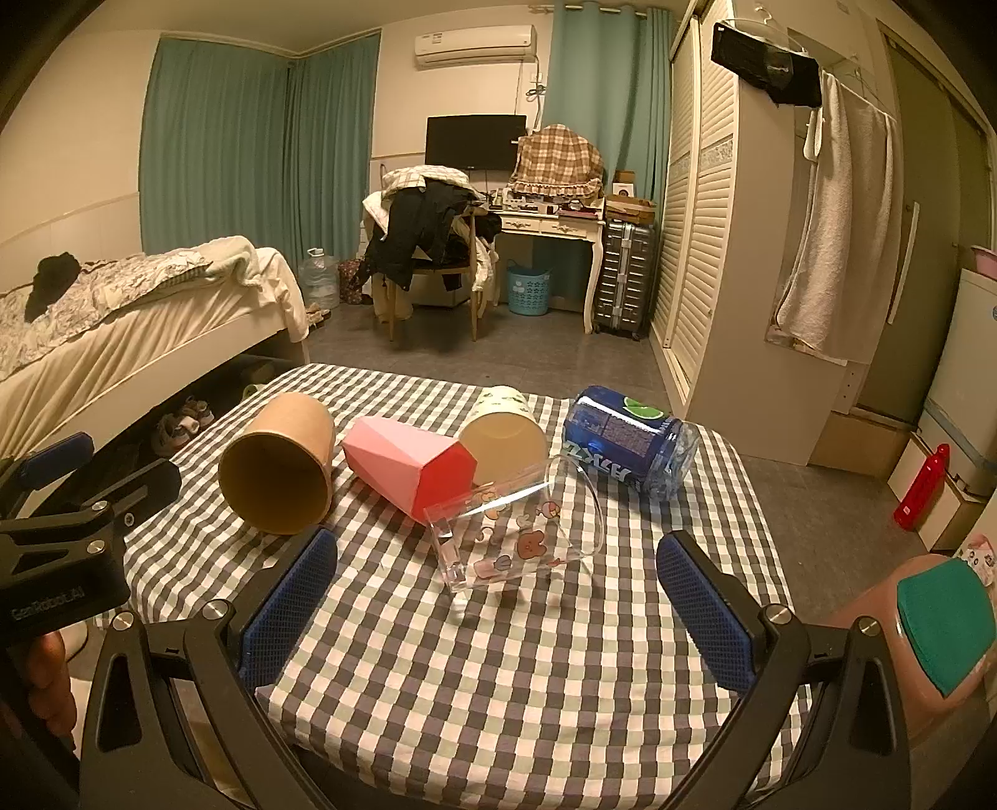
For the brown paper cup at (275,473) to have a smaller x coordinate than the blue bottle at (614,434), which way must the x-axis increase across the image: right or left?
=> Right.
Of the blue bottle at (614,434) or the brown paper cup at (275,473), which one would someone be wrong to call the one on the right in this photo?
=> The brown paper cup.
